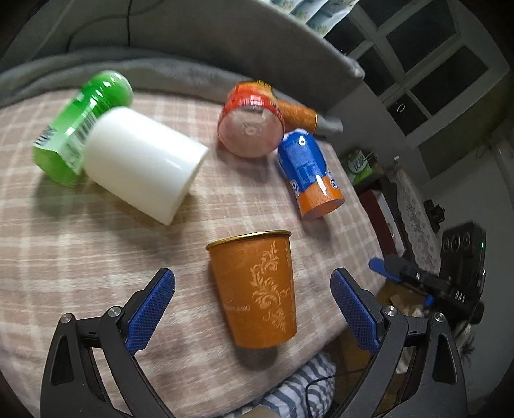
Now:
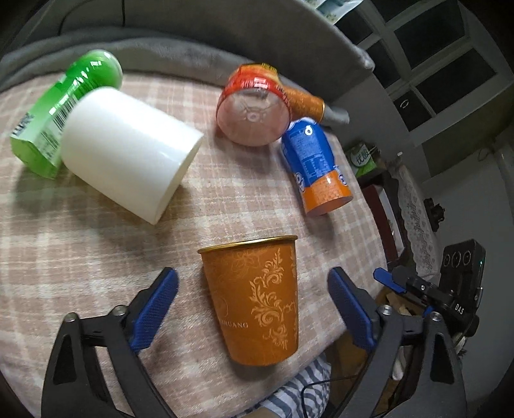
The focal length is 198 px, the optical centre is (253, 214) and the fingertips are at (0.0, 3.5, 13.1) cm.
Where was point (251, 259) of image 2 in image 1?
[251, 250]
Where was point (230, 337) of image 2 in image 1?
[235, 322]
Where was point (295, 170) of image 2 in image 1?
[291, 178]
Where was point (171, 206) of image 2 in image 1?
[180, 212]
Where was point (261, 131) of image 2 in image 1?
[258, 144]
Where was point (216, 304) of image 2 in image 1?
[221, 294]
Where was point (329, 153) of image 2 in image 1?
[321, 161]
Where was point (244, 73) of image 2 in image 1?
[241, 91]
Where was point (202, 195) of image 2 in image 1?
[208, 202]
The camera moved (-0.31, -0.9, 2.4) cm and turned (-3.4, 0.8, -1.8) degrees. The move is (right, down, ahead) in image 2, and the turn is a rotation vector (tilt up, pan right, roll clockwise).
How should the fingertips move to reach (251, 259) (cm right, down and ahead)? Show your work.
Same point in image 1: (251, 250)
Lens distortion: small
With the camera's turn undone = (251, 250) rotated by (3.4, -0.8, 1.8) degrees = (247, 238)
Shift in y = 238 - 259 = -21 px
Pixels from centre = 238 - 214 = 24 px
Depth = (focal length * move down - pixels from centre * move ahead) / shift = (198 * (-0.9) - 24 * 2.4) / (-21) = (-178.2 - 57.6) / (-21) = -235.8 / (-21) = 11.2 cm
Right of the camera = (x - centre x) * depth / focal length = (251 - 253) * 11.2 / 198 = -0.1 cm
Down from the camera = (y - centre y) * depth / focal length = (259 - 214) * 11.2 / 198 = 2.5 cm
Offset = (right, down, depth) - fingertips = (-0.1, 2.5, 11.2) - (0.0, 3.5, 13.1) = (-0.1, -1.0, -1.9) cm
If I closed now, would that point be between the fingertips? maybe
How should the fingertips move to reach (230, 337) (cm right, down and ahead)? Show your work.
Same point in image 1: (235, 322)
Lens distortion: too large to triangulate
Depth: about 11.2 cm
Right of the camera: about -1.5 cm
Down from the camera: about 8.1 cm
Offset = (right, down, depth) - fingertips = (-1.5, 8.1, 11.2) - (0.0, 3.5, 13.1) = (-1.5, 4.6, -1.9) cm
If I closed now, would that point be between the fingertips? no
